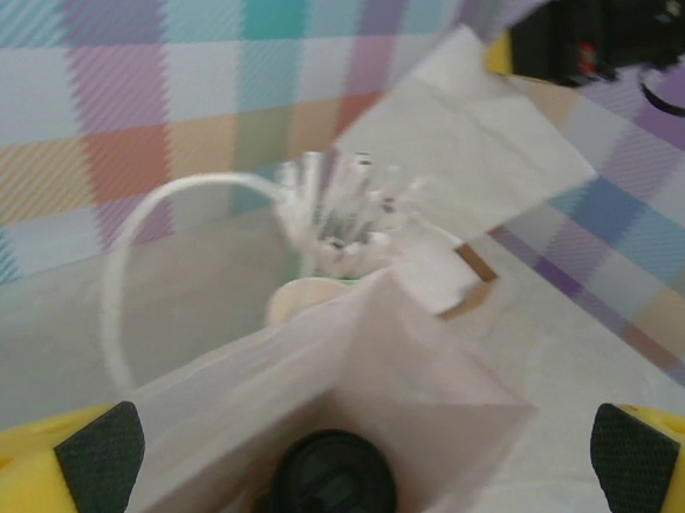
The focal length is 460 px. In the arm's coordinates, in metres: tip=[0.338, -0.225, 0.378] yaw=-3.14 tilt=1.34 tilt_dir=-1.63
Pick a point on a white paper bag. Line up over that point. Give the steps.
White paper bag: at (382, 360)
Spot straight below the gripper: below the picture
Error right in the picture ≈ 0.048 m
Error up in the picture ≈ 0.140 m
Picture right, in the arm's axes = (cos(yaw), sin(yaw)) = (cos(-3.14), sin(-3.14)) = (-1.000, -0.002)
Picture up, in the arm's axes = (-sin(yaw), cos(yaw)) = (0.002, -1.000)
Move = error right * picture right + error up * picture up = 0.048 * (-1.000, -0.002) + 0.140 * (0.002, -1.000) = (-0.048, -0.140) m
New position = tip + move = (0.338, -0.225) + (-0.048, -0.140) = (0.290, -0.365) m
Distance to move = sqrt((-0.048)^2 + (-0.140)^2) = 0.148 m
Already lined up (within 0.02 m)? 0.148 >= 0.02, so no
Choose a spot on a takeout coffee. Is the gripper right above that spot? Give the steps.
Takeout coffee: at (333, 484)
Spot straight below the gripper: below the picture
Error right in the picture ≈ 0.033 m
Error up in the picture ≈ 0.092 m
Picture right, in the arm's axes = (cos(yaw), sin(yaw)) = (cos(-3.14), sin(-3.14)) = (-1.000, -0.002)
Picture up, in the arm's axes = (-sin(yaw), cos(yaw)) = (0.002, -1.000)
Move = error right * picture right + error up * picture up = 0.033 * (-1.000, -0.002) + 0.092 * (0.002, -1.000) = (-0.033, -0.092) m
New position = tip + move = (0.338, -0.225) + (-0.033, -0.092) = (0.305, -0.317) m
Distance to move = sqrt((-0.033)^2 + (-0.092)^2) = 0.098 m
Lined up (within 0.02 m)? 0.098 >= 0.02, so no
